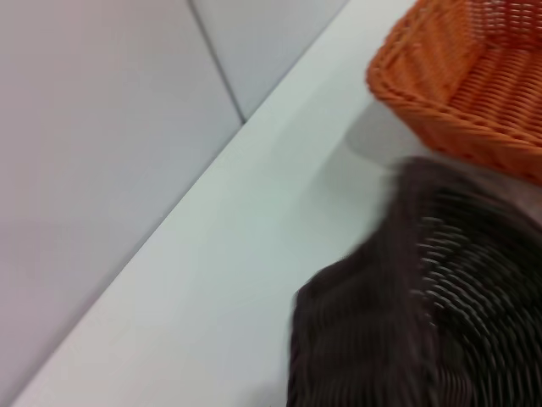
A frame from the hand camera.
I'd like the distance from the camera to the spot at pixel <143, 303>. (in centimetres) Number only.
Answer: 45.3
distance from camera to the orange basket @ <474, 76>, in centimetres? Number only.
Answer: 47.2
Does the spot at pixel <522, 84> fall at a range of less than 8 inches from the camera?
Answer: no
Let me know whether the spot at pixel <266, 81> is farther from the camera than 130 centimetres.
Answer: no
